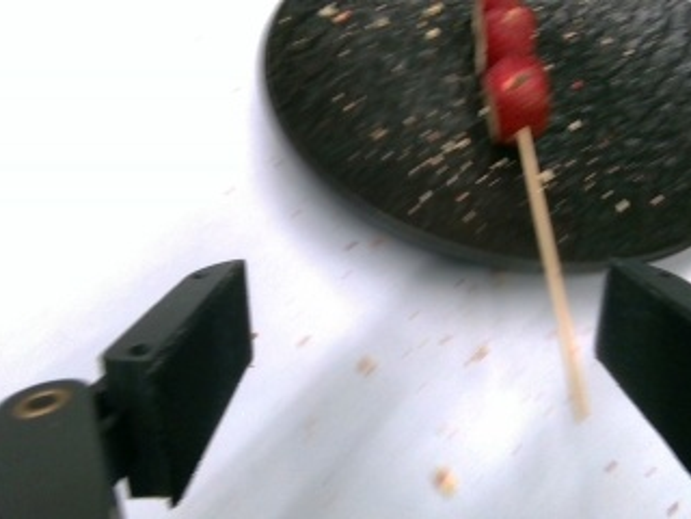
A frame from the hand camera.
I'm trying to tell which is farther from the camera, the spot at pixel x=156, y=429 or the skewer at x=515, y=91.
skewer at x=515, y=91
